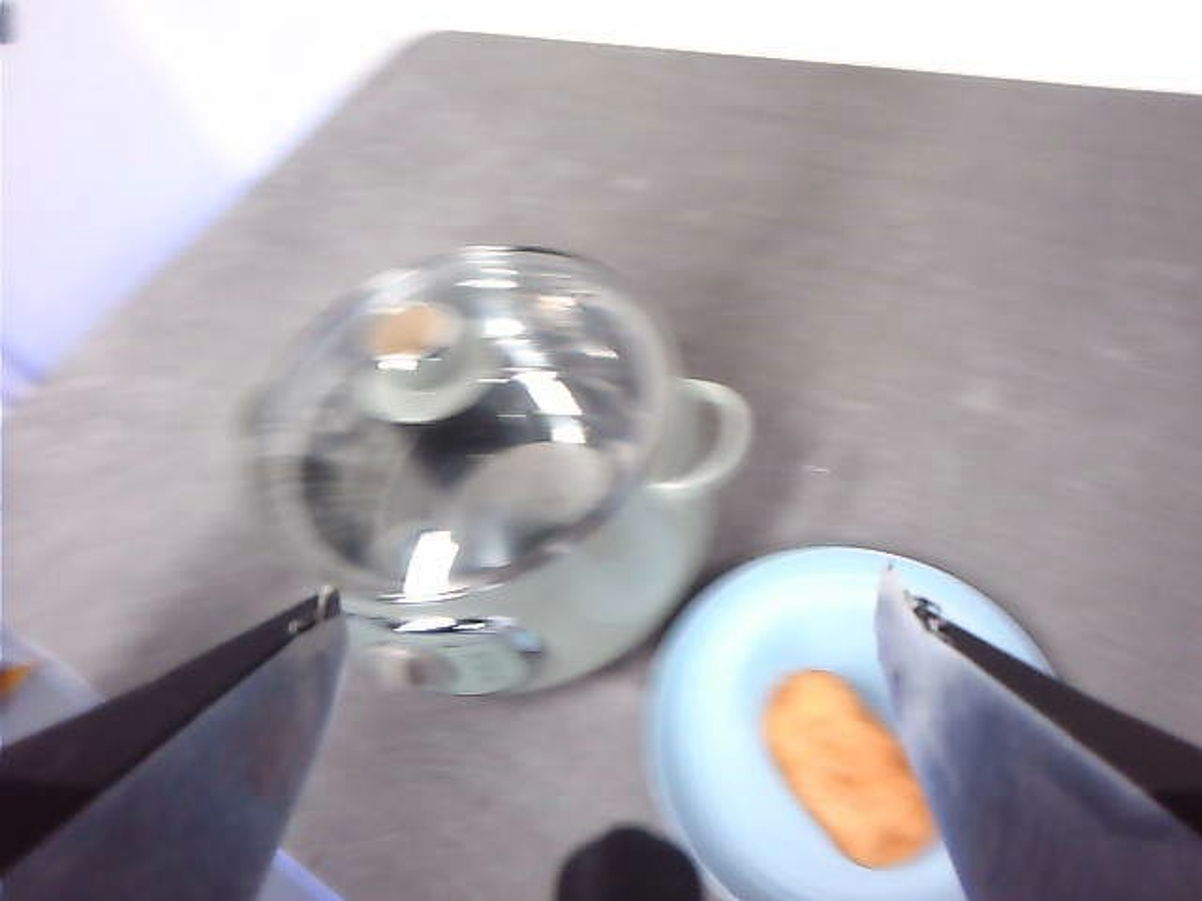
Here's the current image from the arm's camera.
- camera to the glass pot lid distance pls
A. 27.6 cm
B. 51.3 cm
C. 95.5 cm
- B. 51.3 cm
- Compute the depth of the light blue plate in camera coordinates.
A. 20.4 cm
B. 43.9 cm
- B. 43.9 cm
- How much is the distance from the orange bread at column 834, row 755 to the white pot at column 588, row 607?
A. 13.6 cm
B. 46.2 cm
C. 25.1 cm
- A. 13.6 cm
